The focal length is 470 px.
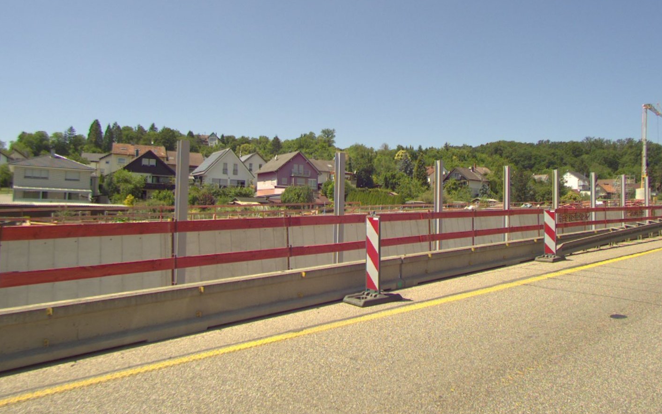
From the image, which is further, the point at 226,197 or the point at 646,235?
the point at 226,197

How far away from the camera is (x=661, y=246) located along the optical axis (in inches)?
568

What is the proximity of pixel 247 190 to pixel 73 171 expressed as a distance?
1016 inches

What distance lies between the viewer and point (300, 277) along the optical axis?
128 feet

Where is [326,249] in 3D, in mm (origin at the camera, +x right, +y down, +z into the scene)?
(-91, 708, 8176)

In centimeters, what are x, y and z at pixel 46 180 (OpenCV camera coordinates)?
(-4063, -361, 6593)

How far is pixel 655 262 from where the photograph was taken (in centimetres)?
1097

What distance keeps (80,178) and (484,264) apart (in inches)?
2807

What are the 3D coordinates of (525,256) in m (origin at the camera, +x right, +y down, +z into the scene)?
(4.53, 1.10, 10.99)

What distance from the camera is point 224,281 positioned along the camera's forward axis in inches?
1356

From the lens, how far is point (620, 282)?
27.3ft

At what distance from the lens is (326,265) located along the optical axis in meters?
8.13

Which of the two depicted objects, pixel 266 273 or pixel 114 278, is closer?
pixel 114 278

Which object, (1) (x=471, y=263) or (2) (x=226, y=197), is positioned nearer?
(1) (x=471, y=263)

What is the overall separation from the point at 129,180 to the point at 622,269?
74.1 meters

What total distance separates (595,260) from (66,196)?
68.0 m

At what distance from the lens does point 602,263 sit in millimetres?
10658

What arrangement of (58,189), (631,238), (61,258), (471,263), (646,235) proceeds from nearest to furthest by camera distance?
(471,263), (631,238), (646,235), (61,258), (58,189)

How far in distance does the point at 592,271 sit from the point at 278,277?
29.8 metres

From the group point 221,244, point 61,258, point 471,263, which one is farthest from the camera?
point 221,244

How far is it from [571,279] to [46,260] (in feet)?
93.7

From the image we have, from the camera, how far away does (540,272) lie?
9.29m

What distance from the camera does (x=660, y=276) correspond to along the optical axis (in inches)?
353
